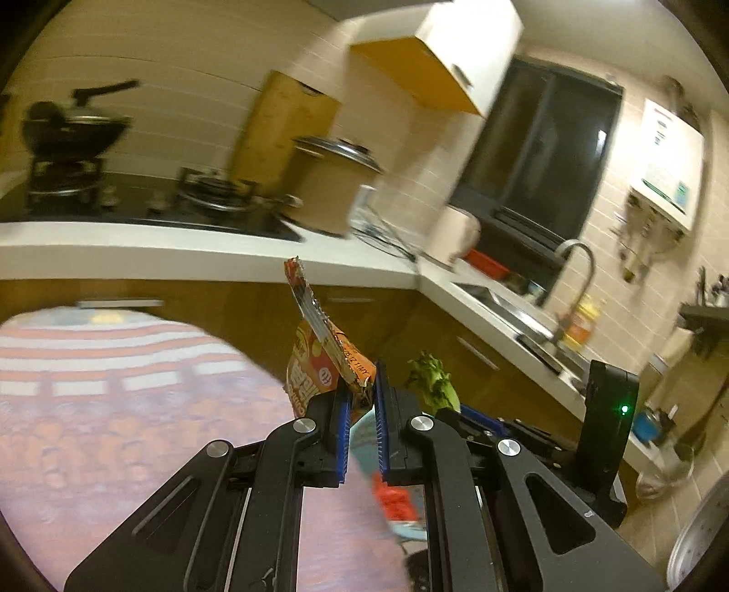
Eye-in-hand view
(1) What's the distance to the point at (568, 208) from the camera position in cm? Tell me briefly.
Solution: It's 99.6 centimeters away.
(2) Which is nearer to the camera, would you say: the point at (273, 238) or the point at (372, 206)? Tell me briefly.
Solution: The nearer one is the point at (273, 238).
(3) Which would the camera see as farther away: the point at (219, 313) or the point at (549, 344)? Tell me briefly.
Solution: That's the point at (549, 344).
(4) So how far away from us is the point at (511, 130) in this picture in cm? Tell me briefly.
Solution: Maybe 118.9 centimeters.
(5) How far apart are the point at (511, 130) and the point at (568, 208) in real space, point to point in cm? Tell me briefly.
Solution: Around 57.2 centimeters.
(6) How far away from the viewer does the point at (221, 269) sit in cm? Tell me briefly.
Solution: The depth is 39.5 centimeters.
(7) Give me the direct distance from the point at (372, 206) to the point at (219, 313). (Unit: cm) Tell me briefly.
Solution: 106.0 centimeters
